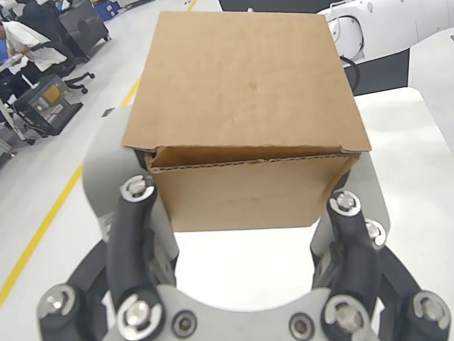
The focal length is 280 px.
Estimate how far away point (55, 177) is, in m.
2.181
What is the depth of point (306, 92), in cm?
10.6
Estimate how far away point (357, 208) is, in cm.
8.6
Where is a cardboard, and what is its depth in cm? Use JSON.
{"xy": [247, 125], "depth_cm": 9.6}
